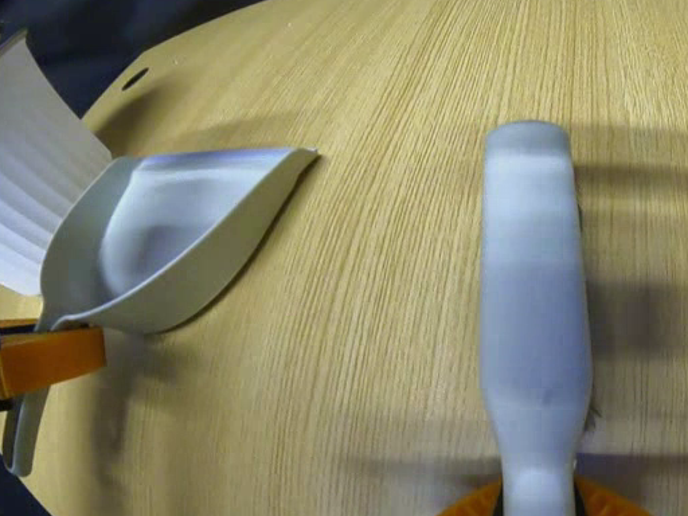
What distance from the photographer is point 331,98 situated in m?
0.280

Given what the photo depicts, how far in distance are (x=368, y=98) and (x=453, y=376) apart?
7.91 inches

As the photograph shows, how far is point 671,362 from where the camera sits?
0.125 meters

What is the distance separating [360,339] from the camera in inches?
7.45

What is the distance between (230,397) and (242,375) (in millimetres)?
15

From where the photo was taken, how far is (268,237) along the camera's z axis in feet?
0.789

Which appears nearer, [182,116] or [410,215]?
[410,215]

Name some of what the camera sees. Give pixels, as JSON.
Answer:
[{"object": "bin", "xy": [12, 164]}, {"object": "broom", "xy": [534, 265]}, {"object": "dustpan", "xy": [164, 238]}]

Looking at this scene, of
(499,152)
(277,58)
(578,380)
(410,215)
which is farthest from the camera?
(277,58)

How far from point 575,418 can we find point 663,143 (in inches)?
6.73

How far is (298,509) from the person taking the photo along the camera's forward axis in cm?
16.6

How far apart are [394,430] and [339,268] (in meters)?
0.090

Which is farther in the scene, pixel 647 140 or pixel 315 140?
pixel 315 140

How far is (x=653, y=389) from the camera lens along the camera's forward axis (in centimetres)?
12.4

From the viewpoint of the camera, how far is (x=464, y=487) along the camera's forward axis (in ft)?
0.457

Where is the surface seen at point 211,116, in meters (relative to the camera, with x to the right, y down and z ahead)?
(-0.124, -0.133, 0.339)

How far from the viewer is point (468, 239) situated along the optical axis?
0.190m

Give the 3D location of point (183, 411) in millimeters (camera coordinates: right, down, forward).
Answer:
(-100, 90, 221)
